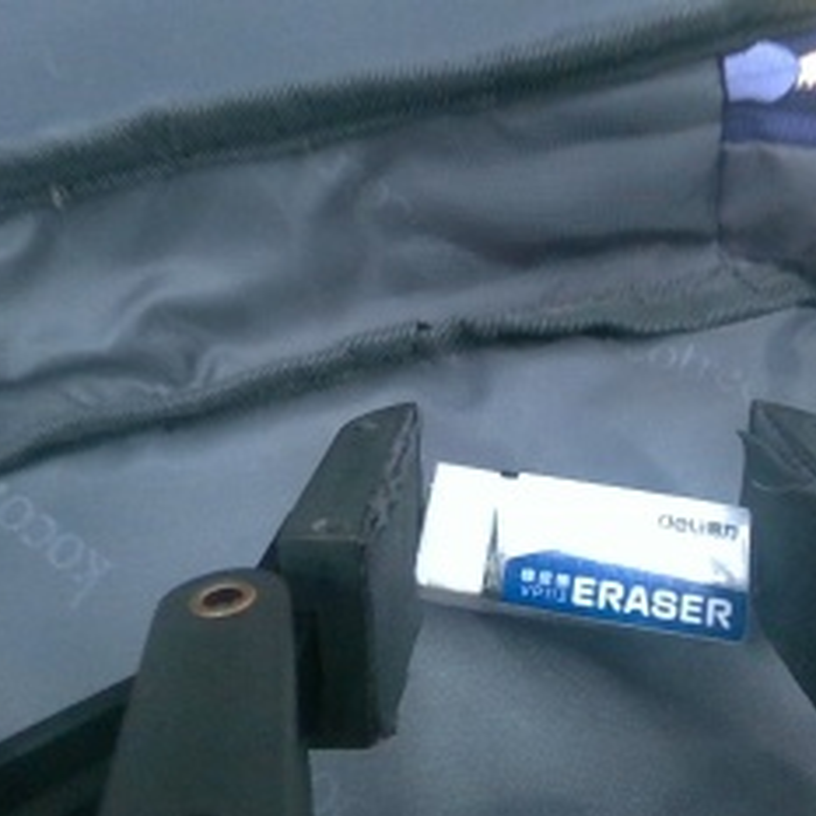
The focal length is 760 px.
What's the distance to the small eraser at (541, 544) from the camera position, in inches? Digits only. 3.5
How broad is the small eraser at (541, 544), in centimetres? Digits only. 1.6
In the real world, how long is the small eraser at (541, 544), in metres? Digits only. 0.038
